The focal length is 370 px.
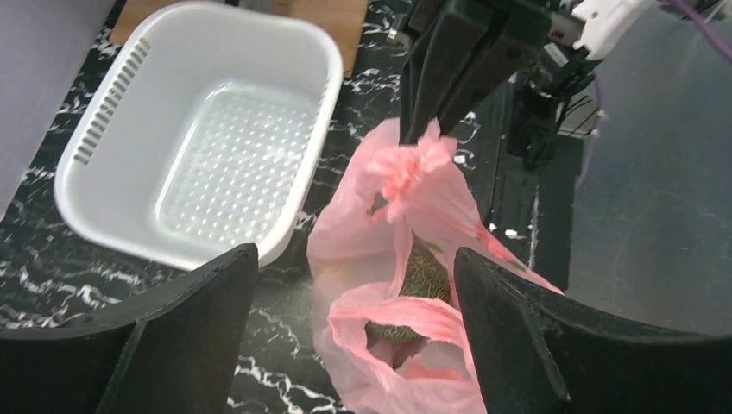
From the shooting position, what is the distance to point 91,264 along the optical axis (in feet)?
1.791

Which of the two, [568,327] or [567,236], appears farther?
[567,236]

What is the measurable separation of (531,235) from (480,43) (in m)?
0.426

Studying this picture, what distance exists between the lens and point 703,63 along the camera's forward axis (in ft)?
2.053

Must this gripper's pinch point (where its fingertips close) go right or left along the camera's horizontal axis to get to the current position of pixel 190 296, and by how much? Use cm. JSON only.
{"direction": "left", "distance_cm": 4.0}

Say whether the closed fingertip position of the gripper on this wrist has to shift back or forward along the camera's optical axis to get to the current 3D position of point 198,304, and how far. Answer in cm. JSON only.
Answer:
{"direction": "back", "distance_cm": 5.2}

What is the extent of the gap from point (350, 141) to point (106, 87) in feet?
1.099

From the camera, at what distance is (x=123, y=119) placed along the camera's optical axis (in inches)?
19.25

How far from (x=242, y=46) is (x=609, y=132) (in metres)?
0.587

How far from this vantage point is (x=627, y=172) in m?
0.570

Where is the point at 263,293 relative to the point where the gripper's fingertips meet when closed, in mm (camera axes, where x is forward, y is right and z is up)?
(379, -133, -100)

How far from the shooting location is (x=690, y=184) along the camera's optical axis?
0.562m

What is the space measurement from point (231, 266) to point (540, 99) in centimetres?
56.9

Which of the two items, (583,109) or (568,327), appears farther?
(583,109)

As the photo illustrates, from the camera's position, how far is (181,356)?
8.8 centimetres

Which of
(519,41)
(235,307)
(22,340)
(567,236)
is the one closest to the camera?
(22,340)

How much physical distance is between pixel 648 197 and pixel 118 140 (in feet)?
2.501

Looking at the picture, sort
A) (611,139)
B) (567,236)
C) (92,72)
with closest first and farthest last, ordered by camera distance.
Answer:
(567,236) → (611,139) → (92,72)

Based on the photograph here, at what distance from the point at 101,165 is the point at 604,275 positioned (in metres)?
0.694

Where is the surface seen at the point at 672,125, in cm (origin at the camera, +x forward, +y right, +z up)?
(59.3, 50.5, 13.7)

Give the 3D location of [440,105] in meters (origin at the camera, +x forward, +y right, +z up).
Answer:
(0.219, 0.048, 0.062)

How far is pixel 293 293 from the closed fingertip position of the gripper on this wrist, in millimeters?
401

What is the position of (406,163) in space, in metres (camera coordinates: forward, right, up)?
(0.175, 0.022, 0.022)

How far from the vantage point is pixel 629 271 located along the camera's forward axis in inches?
20.68

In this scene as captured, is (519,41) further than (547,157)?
No

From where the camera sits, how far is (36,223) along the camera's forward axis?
567 millimetres

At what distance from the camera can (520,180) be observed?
57.3 cm
